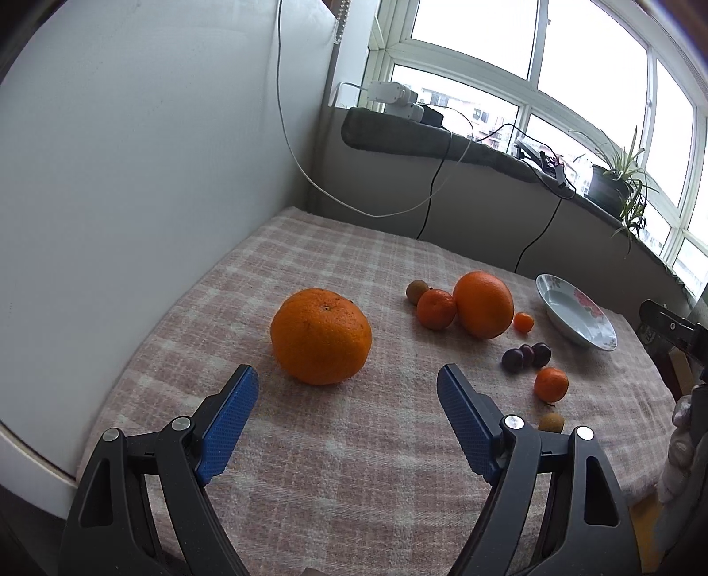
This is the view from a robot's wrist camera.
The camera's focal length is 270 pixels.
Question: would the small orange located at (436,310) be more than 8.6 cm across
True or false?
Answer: false

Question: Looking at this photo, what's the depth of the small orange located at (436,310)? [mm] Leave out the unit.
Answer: 257

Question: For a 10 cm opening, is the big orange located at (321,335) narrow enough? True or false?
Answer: true

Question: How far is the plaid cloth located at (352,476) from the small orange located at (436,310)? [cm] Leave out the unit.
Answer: 17

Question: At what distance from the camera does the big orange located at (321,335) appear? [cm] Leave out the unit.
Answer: 17

